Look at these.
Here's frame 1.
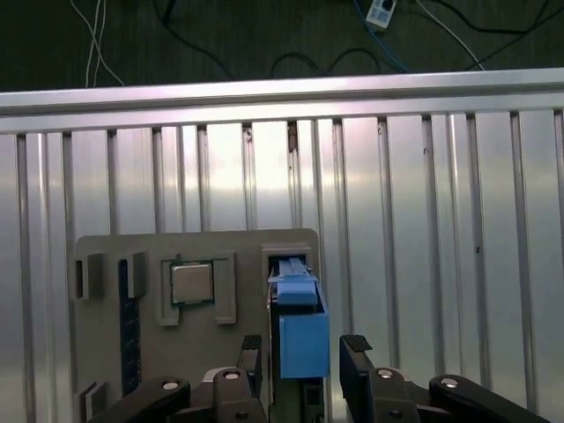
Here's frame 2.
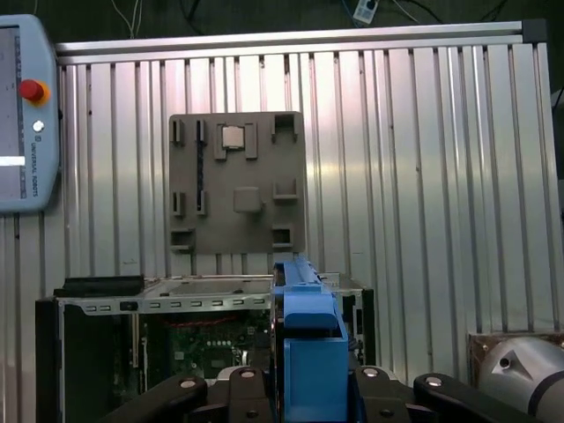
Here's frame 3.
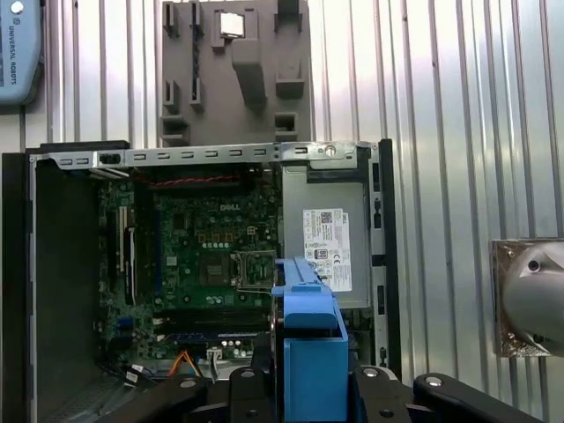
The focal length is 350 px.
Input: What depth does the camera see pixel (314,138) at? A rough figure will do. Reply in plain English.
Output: Approximately 496mm.
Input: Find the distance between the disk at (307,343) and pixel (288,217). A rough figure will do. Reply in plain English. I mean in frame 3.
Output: About 217mm apart.
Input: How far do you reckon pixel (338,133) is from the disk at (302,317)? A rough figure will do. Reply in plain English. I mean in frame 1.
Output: Just about 210mm.
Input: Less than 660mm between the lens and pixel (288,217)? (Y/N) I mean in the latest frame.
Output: Y
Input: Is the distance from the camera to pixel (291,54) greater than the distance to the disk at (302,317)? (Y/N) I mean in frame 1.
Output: Y
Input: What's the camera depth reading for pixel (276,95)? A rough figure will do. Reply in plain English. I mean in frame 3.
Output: Depth: 489mm.
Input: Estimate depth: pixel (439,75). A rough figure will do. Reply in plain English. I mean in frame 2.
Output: I'd estimate 555mm.
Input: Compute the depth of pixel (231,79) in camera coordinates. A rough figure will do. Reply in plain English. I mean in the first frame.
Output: Looks like 1157mm.
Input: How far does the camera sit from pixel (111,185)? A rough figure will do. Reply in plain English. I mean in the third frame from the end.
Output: 309mm from the camera.
